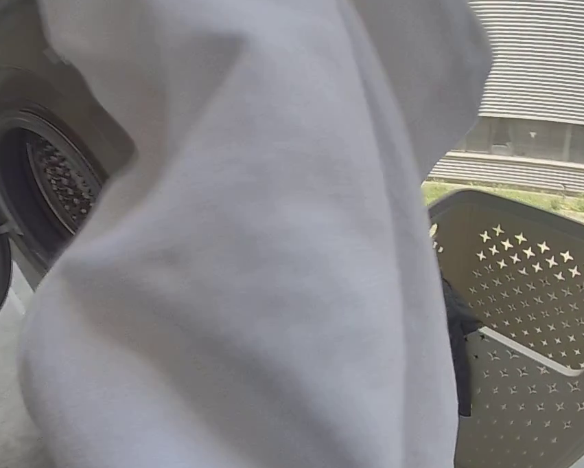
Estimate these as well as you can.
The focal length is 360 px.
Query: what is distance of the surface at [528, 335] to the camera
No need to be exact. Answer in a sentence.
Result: In this image, the depth of the surface at [528, 335] is roughly 58 centimeters.
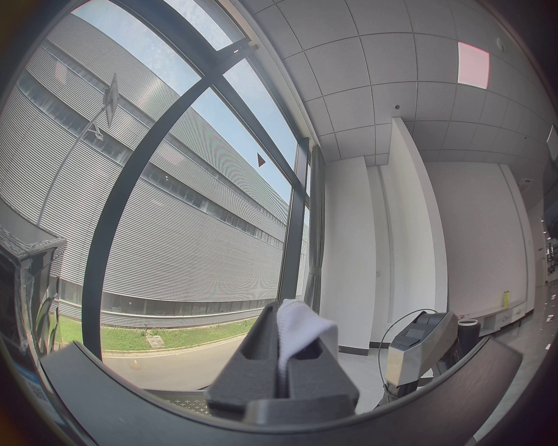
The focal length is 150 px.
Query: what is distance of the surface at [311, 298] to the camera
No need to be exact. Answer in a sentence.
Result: In this image, the depth of the surface at [311, 298] is roughly 164 centimeters.
